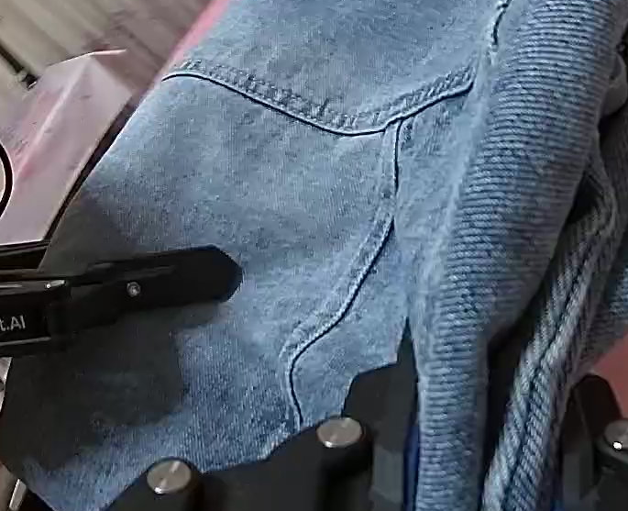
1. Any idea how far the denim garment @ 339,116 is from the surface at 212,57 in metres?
0.065
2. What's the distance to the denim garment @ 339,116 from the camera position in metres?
0.181
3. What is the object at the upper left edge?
It is a pale pink, box-like object.
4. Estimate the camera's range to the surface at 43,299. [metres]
0.160
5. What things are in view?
Denim garment, pink box-like object, black gripper parts
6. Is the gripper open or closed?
It looks open.
